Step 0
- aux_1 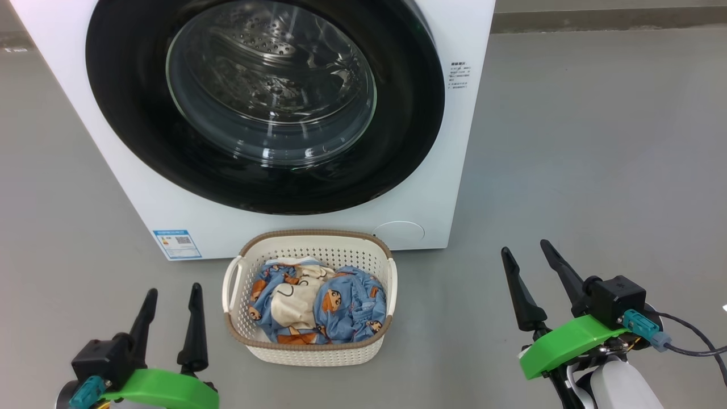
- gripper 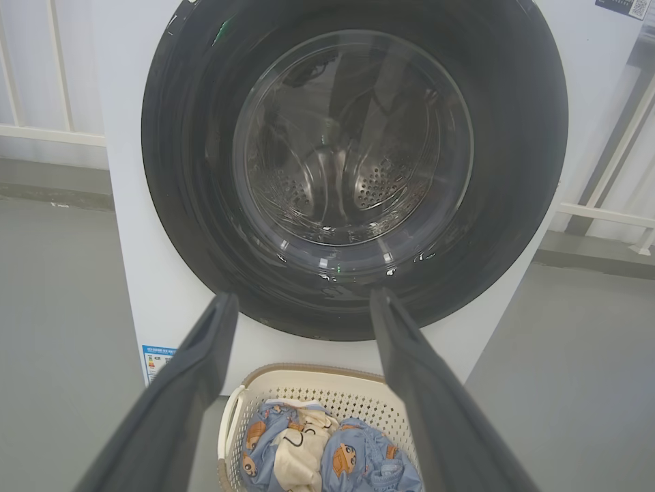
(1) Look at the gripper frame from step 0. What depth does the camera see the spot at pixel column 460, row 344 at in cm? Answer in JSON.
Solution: {"estimate_cm": 57.9}
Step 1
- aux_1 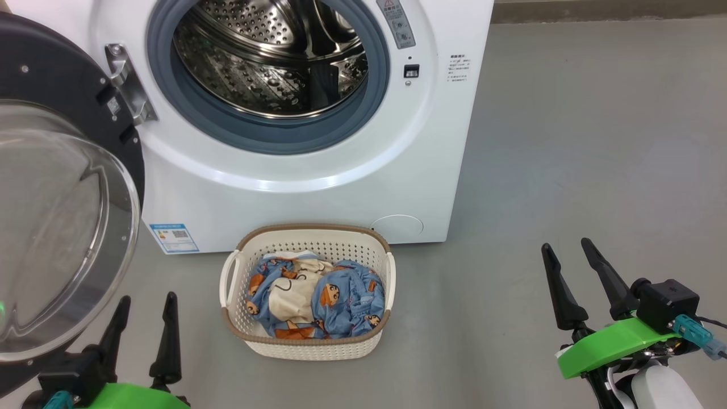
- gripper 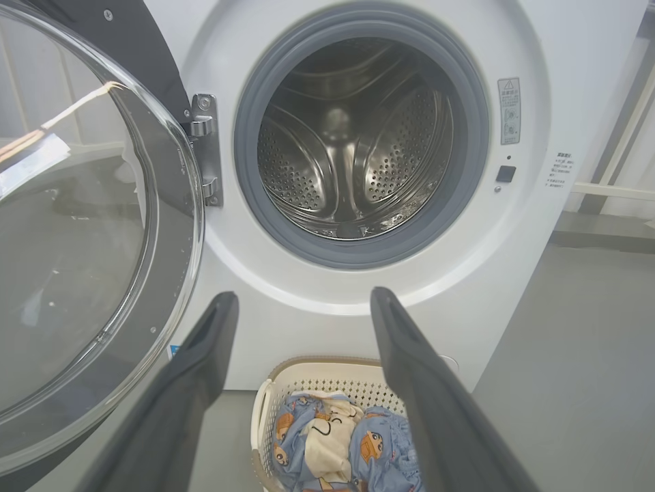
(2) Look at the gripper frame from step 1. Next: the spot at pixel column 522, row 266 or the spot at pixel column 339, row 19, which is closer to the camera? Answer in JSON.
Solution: {"estimate": "spot at pixel column 339, row 19"}
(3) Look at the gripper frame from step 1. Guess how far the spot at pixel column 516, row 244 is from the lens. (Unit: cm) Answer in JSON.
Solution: {"estimate_cm": 50.1}
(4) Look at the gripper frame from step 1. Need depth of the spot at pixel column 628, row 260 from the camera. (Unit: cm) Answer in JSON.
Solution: {"estimate_cm": 130.1}
